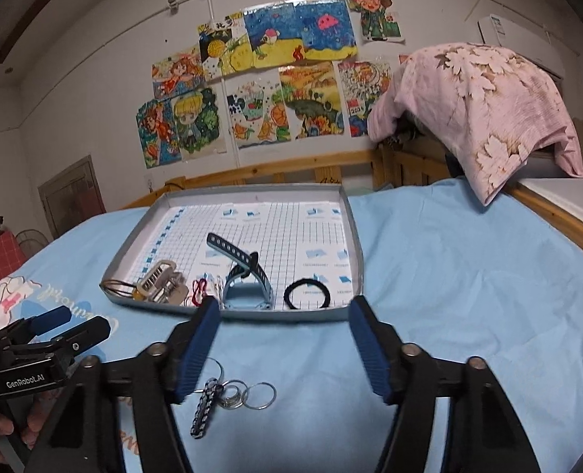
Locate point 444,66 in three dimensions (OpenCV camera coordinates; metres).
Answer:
(0.349, -0.381, 0.378)

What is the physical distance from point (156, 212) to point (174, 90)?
988 mm

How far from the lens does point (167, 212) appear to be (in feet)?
1.485

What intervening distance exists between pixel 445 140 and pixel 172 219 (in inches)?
22.62

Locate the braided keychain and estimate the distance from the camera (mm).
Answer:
[204,412], 150 mm

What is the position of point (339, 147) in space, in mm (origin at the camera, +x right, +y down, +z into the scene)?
(227, -422, 1109)

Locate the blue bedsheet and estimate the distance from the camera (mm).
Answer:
[461,288], 207 mm

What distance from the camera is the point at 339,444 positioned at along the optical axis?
0.369 ft

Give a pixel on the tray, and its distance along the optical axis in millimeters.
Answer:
(357, 247), 303 millimeters

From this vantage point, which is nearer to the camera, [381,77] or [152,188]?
[381,77]

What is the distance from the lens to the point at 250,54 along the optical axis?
0.938 m

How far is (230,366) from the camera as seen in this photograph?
0.664 feet

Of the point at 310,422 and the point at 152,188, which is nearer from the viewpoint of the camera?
the point at 310,422

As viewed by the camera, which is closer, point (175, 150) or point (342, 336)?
point (342, 336)

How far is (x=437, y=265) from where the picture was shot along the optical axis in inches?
9.90

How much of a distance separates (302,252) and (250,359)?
0.170 meters

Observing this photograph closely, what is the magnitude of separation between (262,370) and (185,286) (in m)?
0.162

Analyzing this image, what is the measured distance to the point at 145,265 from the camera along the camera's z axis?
341 mm

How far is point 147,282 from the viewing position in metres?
0.281

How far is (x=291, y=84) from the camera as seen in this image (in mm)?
998
